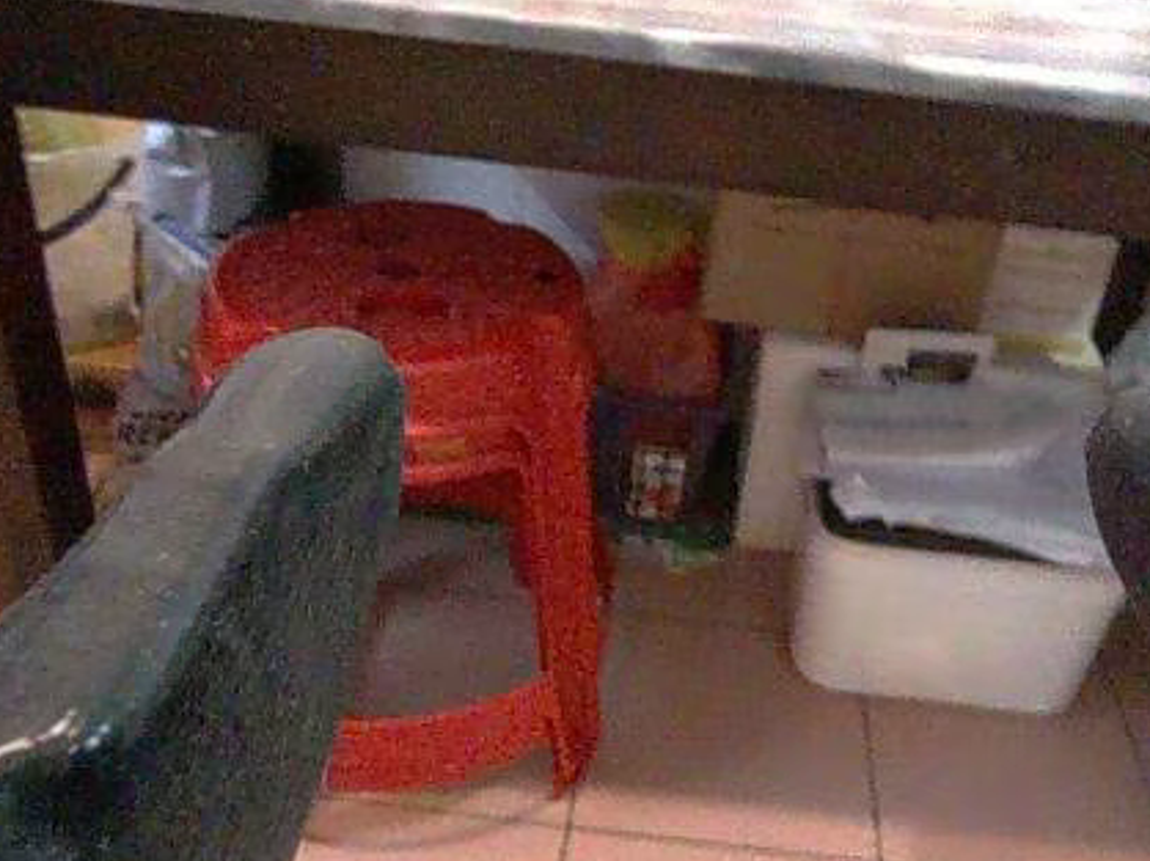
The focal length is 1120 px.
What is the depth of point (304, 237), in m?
0.885
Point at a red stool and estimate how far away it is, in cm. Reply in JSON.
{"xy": [474, 301], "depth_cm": 83.1}
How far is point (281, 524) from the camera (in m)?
0.072
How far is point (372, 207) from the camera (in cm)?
93.4
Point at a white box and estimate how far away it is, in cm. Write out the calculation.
Position in the image: (901, 623)
Edge pixels: (798, 585), (1092, 659)
Apparent size = √((1092 − 798)² + (659 − 585)²) = 303 px
True size ≈ 28.7 cm
Depth = focal length × true size ÷ apparent size = 1120 × 28.7 ÷ 303 = 106.1 cm
